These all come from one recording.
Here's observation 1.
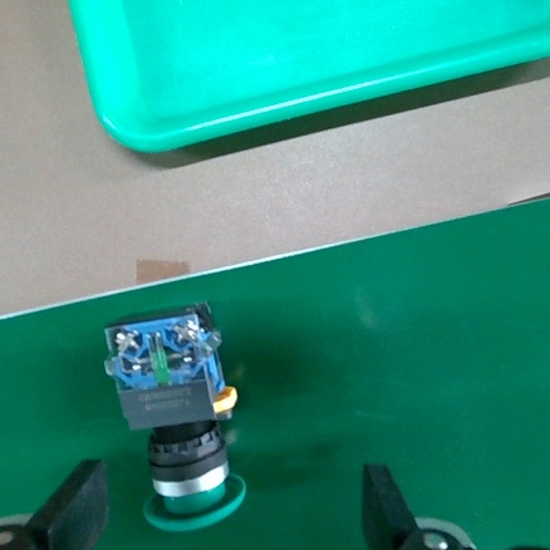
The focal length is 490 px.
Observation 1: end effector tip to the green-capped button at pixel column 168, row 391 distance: 3.9 cm.
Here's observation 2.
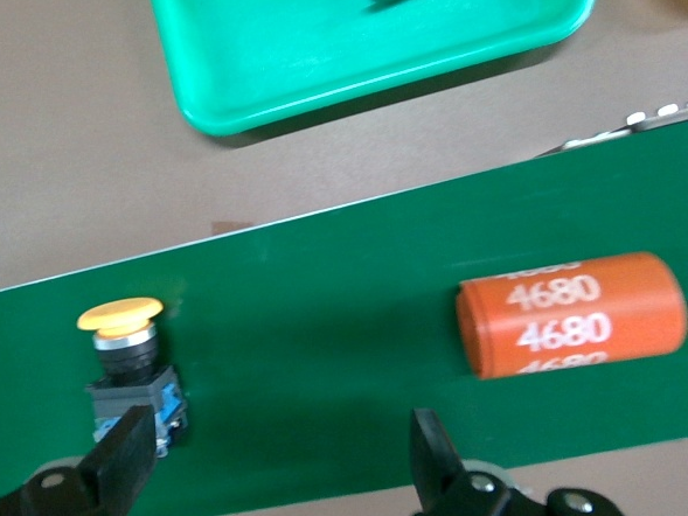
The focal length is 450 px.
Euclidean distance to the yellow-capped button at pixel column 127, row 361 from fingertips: 10.4 cm.
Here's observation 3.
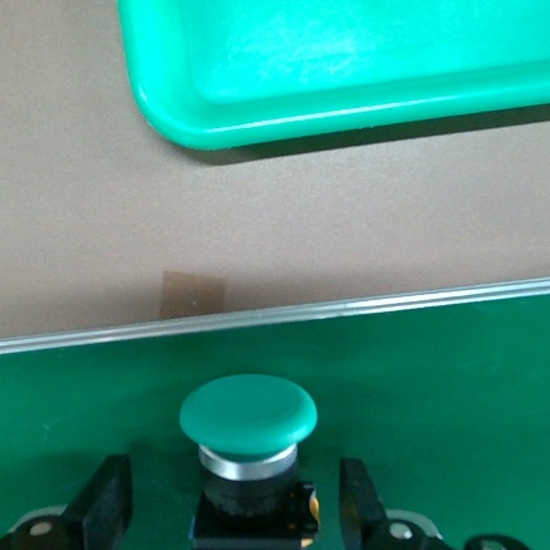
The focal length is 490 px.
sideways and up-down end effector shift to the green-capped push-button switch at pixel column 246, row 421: Right 0.4 cm; up 3.2 cm.
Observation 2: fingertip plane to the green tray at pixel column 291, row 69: 15.3 cm.
